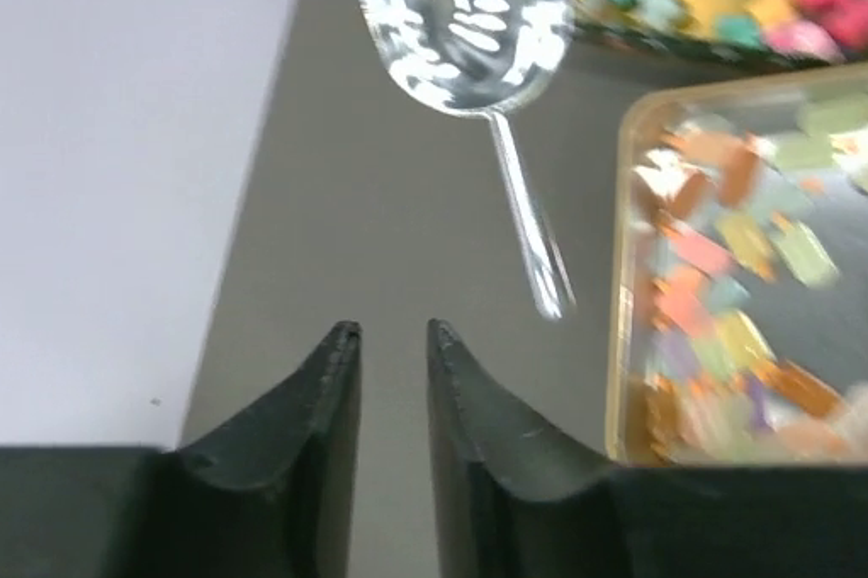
How far is the square gold-rimmed metal tin at 758,106 laterally from where the fingertips are? Report lengths in cm.
17.9 to the right
How far forward is the square gold-rimmed metal tin at 758,106, measured from the fingertips along where the gripper points? Report lengths in cm. Just the number.
18.2
